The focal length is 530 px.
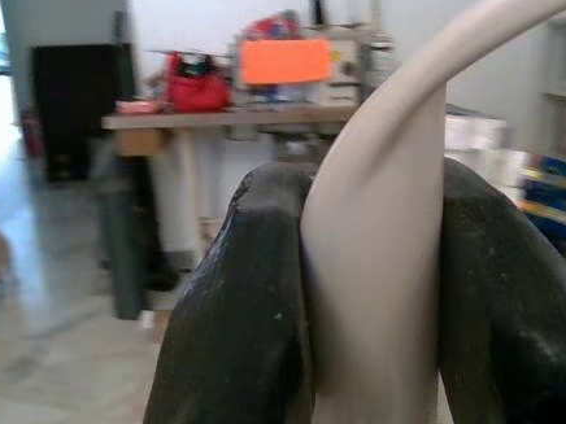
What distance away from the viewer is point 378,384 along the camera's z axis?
7.7 centimetres

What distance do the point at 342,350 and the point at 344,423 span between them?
0.01m

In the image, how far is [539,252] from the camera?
63mm

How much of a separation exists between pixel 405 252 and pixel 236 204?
0.98 inches

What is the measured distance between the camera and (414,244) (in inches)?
2.68

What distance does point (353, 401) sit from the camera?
0.08 metres

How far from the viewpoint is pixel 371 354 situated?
0.07m

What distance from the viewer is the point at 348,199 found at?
0.07 meters

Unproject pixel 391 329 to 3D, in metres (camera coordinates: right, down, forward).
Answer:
(0.015, 0.016, 0.073)

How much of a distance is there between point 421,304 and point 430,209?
1.4 centimetres

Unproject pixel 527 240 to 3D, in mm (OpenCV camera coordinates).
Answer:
(31, 4, 65)

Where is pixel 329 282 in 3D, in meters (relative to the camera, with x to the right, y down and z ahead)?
(0.006, 0.009, 0.071)

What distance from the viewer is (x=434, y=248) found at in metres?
0.07

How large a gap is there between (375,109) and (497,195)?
2.5 centimetres

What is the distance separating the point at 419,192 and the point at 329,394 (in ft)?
0.11

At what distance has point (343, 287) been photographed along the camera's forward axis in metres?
0.07

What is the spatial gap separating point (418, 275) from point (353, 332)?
1.2 cm

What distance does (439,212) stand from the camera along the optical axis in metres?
0.07
